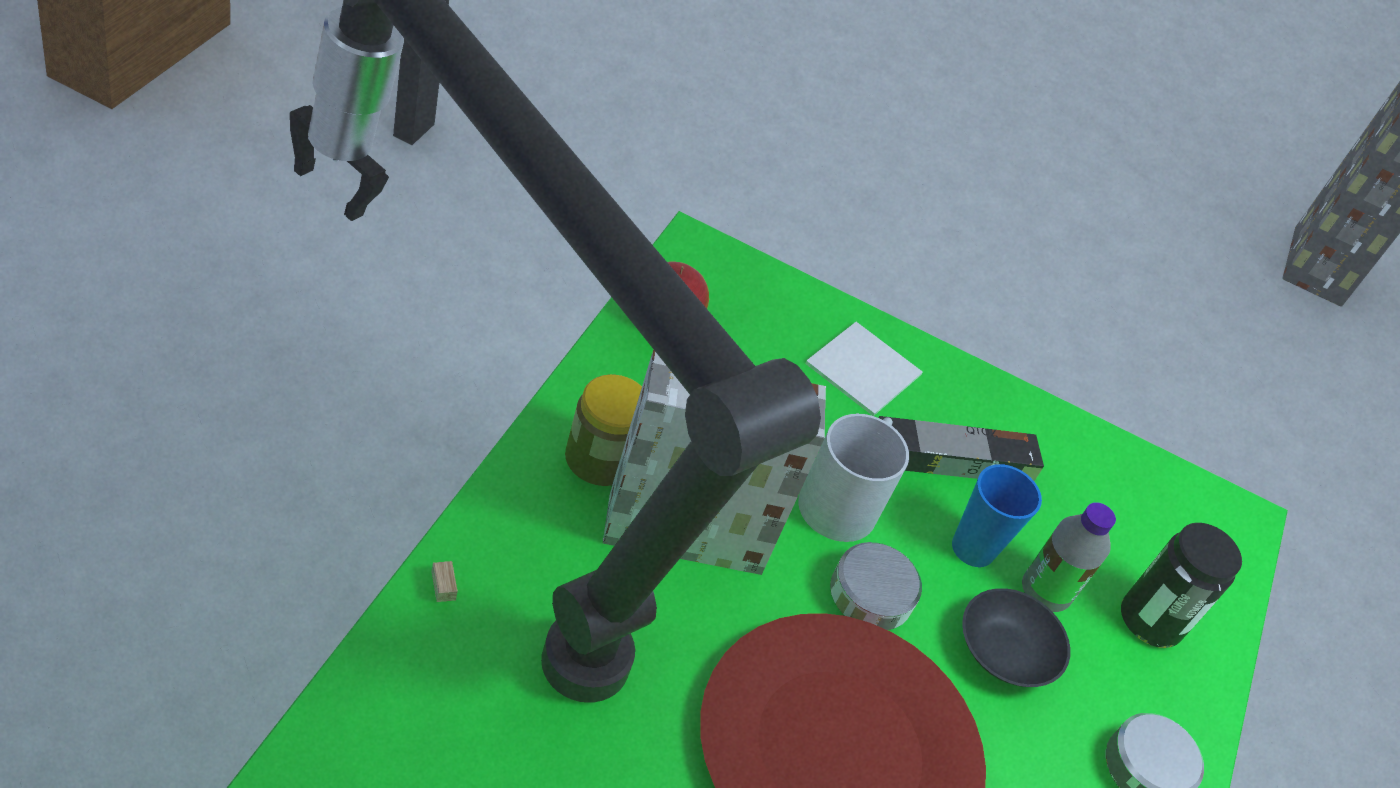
Operator: closer one? the jar seen at 1181,585 / the tile seen at 864,368
Robot: the jar
Operator: What's the camera's distance to the spot at 666,398?
Robot: 4.1 ft
Operator: Pick the farther one: the spot at 355,333 or the cup seen at 989,524.
Robot: the spot at 355,333
Operator: The spot at 752,71 further away than the spot at 882,391? Write 1 for yes and 0 for no.
Robot: 1
Operator: How far is the can seen at 1153,754 from where the picture was taken?
Robot: 4.4 ft
Operator: What's the depth to the spot at 587,468?
Robot: 4.7 ft
Operator: Find the distance between the spot at 137,399 and the camera.
Robot: 8.1 ft
